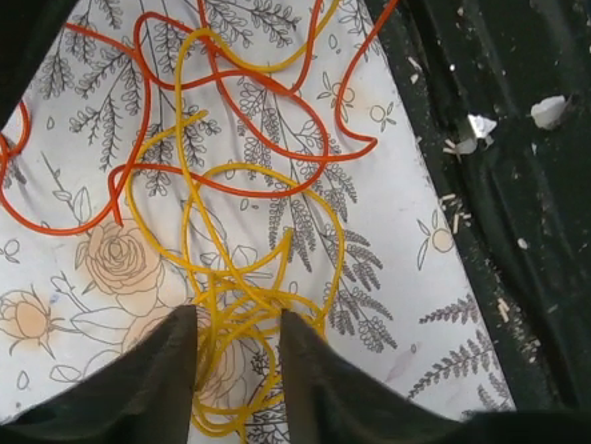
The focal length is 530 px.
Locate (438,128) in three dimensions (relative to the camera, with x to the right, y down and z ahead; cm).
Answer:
(5.4, -3.5, 20.7)

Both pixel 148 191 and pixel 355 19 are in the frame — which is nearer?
pixel 148 191

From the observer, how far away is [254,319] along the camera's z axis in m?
0.181

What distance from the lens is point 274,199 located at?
18.7cm

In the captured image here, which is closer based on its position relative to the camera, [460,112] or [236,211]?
[236,211]

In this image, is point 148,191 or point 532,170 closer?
point 148,191

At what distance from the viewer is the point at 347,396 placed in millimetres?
85

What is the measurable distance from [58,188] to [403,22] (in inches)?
5.58

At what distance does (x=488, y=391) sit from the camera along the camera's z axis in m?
0.195

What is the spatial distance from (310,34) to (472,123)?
0.232 feet

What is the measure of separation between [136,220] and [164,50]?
61mm

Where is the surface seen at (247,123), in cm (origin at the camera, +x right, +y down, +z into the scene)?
(-1.7, -3.4, 18.6)

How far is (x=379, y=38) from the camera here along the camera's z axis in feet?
0.670

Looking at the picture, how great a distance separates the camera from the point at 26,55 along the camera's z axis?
84 millimetres

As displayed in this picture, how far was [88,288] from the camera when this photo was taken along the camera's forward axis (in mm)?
172

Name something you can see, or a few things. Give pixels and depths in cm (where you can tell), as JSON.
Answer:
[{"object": "red-orange strands", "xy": [227, 82]}, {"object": "black edge strip", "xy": [535, 202], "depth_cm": 21.0}]

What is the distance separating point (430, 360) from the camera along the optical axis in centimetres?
19.2

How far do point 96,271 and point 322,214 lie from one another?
0.268 feet
